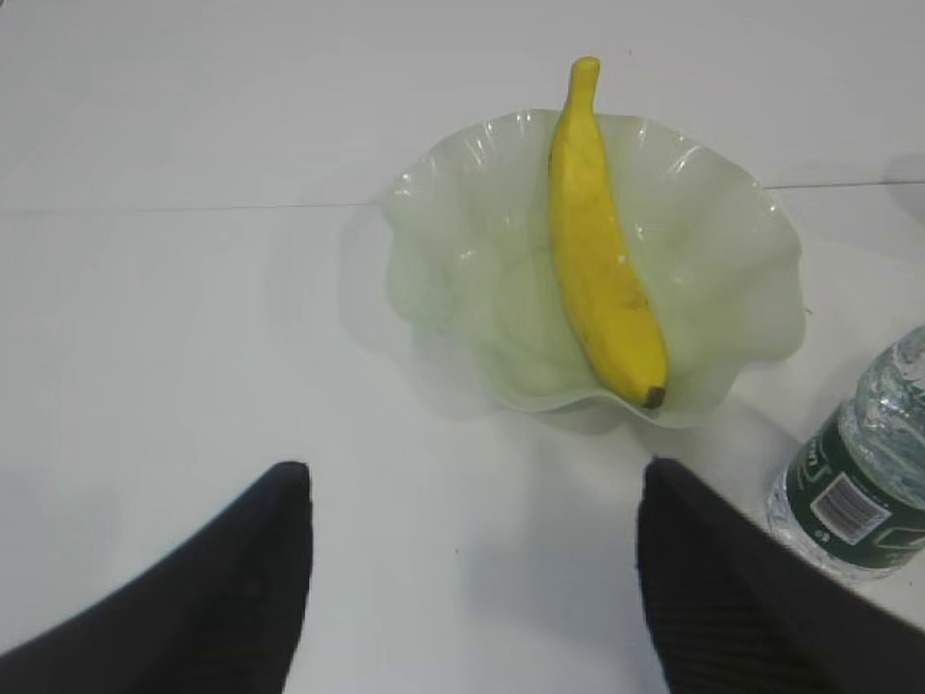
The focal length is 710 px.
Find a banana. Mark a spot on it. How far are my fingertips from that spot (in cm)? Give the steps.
Where the fingertips would meet: at (476, 510), depth ≈ 12.0 cm
Banana: at (599, 260), depth ≈ 38.5 cm
Forward = object depth - fingertip depth = 38.5 - 12.0 = 26.5 cm
Right of the fingertips ≈ 7.1 cm
Down from the fingertips ≈ -6.5 cm
Straight-line distance = √(forward² + right² + down²) = √(26.5² + 7.1² + (-6.5)²) = 28.2 cm
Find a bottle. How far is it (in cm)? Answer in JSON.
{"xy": [867, 470], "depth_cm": 25.6}
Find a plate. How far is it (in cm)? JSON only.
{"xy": [723, 288], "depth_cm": 39.2}
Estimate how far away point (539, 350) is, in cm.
38.8
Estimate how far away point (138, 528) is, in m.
0.321
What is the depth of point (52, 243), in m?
0.424
